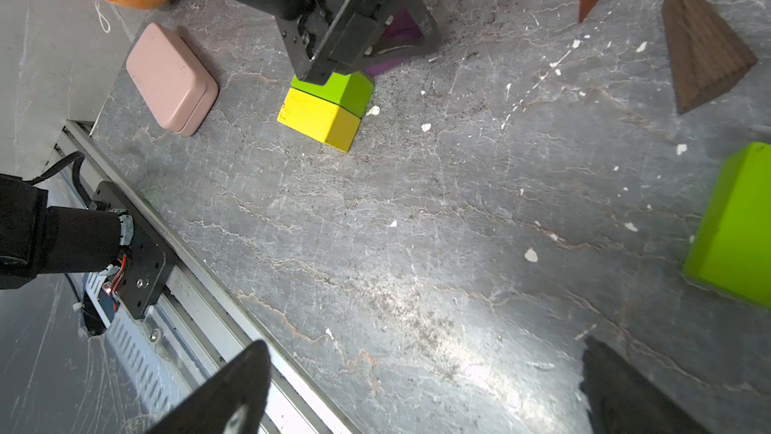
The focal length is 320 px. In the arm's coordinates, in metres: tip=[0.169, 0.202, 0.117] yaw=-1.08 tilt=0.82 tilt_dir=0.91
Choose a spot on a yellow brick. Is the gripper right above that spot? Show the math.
Yellow brick: at (310, 114)
Going straight down, the gripper lands at: (505, 311)
Gap right in the image ~ -0.140 m
Gap up in the image ~ 0.131 m
Image right, in the arm's axes = (cos(yaw), sin(yaw)) = (cos(-1.08), sin(-1.08)) = (0.471, -0.882)
Image up, in the arm's axes = (-sin(yaw), cos(yaw)) = (0.882, 0.471)
Move = gap right * image right + gap up * image up = -0.140 * (0.471, -0.882) + 0.131 * (0.882, 0.471) = (0.050, 0.185) m
Target = tip + move = (0.169, 0.202) + (0.050, 0.185) = (0.219, 0.387) m
Length of the move = sqrt(0.050**2 + 0.185**2) = 0.192 m
Lined up (within 0.02 m)? 0.192 >= 0.02, so no
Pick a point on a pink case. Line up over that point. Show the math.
Pink case: at (175, 85)
Going straight down, the gripper lands at: (505, 311)
Gap right in the image ~ -0.337 m
Gap up in the image ~ 0.198 m
Image right, in the arm's axes = (cos(yaw), sin(yaw)) = (cos(-1.08), sin(-1.08)) = (0.471, -0.882)
Image up, in the arm's axes = (-sin(yaw), cos(yaw)) = (0.882, 0.471)
Move = gap right * image right + gap up * image up = -0.337 * (0.471, -0.882) + 0.198 * (0.882, 0.471) = (0.016, 0.390) m
Target = tip + move = (0.169, 0.202) + (0.016, 0.390) = (0.185, 0.592) m
Length of the move = sqrt(0.016**2 + 0.390**2) = 0.390 m
Already lined up (within 0.02 m)? 0.390 >= 0.02, so no
